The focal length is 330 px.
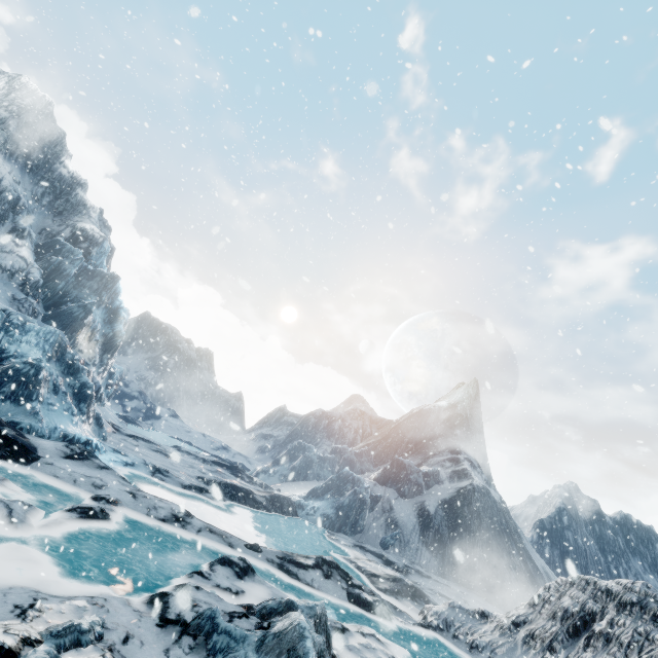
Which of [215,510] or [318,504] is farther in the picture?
[318,504]

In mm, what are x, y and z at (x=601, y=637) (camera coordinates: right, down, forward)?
(10501, 11885, 12656)

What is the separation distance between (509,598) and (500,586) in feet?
3.52

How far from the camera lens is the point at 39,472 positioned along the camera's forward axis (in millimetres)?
11938

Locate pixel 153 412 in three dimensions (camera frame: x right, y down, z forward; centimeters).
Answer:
(-3473, 1660, 6519)

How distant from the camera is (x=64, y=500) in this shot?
1115 centimetres

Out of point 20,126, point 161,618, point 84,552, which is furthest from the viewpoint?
point 20,126

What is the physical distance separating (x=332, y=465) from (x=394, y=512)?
16.5 m

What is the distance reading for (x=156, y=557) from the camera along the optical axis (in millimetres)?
10273

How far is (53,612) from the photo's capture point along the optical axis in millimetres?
5430

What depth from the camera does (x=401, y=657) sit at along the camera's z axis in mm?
10602

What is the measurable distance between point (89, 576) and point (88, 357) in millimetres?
32928

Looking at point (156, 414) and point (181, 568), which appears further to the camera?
point (156, 414)

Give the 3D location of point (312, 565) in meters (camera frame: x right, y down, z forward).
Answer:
(-0.73, 10.15, 14.09)

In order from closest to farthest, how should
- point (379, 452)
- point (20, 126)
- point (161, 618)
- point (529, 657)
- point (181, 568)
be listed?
point (161, 618)
point (181, 568)
point (529, 657)
point (20, 126)
point (379, 452)

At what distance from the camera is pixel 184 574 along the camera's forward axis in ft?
32.9

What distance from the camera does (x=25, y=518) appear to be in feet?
27.0

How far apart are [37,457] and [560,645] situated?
71.5ft

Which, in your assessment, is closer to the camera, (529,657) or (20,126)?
(529,657)

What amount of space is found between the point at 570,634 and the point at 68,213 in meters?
55.4

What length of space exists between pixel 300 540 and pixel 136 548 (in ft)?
50.6

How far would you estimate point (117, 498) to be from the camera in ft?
41.5

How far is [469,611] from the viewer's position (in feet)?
52.4
